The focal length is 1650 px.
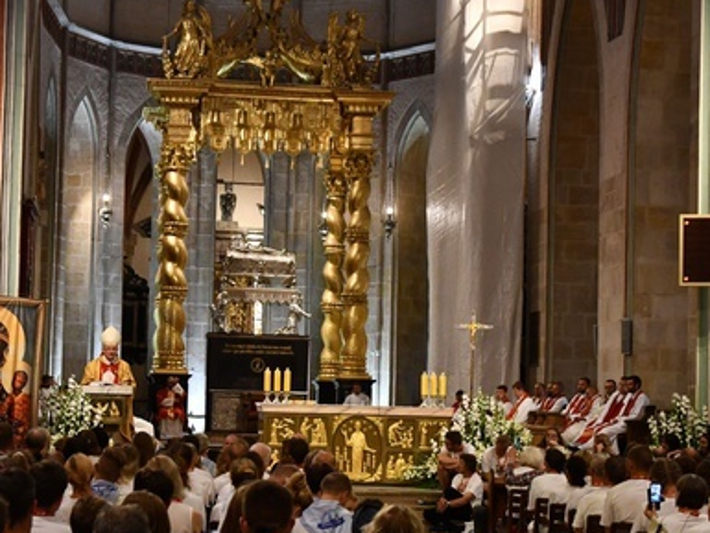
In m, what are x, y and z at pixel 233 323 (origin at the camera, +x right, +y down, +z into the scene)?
(-2.35, 1.11, 31.99)

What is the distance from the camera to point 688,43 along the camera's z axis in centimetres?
2480

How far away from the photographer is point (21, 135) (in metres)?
22.1

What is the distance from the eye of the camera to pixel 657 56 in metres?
24.9

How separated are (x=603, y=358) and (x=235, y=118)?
22.9 ft

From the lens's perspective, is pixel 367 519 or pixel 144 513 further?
pixel 367 519

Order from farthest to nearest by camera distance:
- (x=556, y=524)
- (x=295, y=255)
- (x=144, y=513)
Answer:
(x=295, y=255) → (x=556, y=524) → (x=144, y=513)

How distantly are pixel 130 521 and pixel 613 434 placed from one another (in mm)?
16092

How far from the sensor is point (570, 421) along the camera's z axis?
23.8 metres

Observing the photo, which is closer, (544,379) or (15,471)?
(15,471)

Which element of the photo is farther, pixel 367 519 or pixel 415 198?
pixel 415 198

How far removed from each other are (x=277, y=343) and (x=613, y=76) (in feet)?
25.2

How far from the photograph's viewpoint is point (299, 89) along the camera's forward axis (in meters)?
26.4

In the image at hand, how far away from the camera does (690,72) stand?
24207mm

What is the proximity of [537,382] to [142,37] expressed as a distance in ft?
44.0

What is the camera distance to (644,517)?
447 inches

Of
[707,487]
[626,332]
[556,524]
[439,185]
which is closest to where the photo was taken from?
[707,487]

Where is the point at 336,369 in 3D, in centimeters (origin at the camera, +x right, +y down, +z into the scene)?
(-30, 167, 2662)

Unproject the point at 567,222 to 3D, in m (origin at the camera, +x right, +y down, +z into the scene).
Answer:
(3.70, -0.77, 28.72)

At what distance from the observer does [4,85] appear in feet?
67.1

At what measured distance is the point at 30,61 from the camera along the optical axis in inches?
993

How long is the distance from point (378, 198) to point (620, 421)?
15993 mm

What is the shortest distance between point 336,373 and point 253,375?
2.85 m
